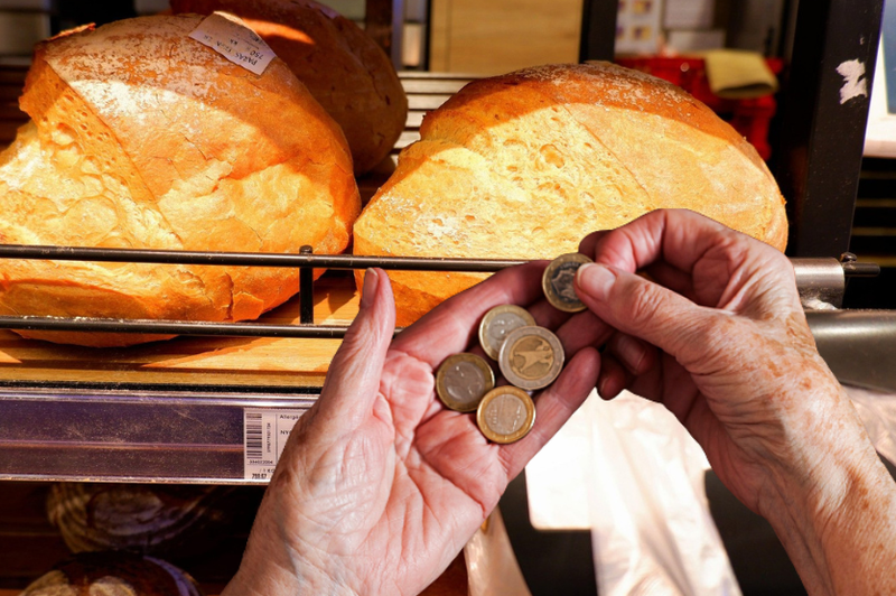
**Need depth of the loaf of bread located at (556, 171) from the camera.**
about 64.4 cm

